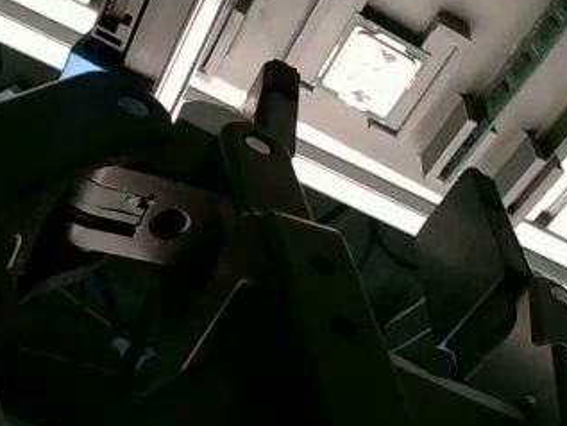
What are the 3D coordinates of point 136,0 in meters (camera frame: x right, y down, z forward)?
(-0.032, -0.047, 0.155)

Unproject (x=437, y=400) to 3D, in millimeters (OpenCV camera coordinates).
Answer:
(19, 23, 88)

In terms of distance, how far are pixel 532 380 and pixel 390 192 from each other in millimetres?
262

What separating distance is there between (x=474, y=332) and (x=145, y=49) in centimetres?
9.5

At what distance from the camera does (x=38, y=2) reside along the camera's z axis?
32.1 centimetres

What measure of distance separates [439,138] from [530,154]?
40 mm

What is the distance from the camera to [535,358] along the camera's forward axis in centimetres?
10.2

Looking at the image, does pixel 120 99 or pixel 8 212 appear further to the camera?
pixel 120 99

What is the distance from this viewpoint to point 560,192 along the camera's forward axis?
0.345 metres

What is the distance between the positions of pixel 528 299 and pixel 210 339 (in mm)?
56

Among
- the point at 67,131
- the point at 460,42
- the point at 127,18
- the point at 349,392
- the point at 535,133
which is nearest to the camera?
the point at 349,392

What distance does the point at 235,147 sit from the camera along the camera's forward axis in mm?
111

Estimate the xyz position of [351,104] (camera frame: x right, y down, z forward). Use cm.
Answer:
(3.0, -4.7, 30.9)

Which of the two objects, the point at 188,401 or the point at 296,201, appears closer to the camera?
the point at 188,401

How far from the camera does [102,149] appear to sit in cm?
9.6

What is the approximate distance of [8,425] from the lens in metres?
0.069

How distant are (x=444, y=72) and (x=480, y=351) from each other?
0.202 meters

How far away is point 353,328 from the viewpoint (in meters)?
0.081

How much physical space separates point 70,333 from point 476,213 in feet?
4.980

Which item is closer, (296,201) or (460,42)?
(296,201)

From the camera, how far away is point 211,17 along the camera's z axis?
0.159m

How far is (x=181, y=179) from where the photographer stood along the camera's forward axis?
0.109 metres

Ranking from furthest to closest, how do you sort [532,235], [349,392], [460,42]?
[532,235] → [460,42] → [349,392]
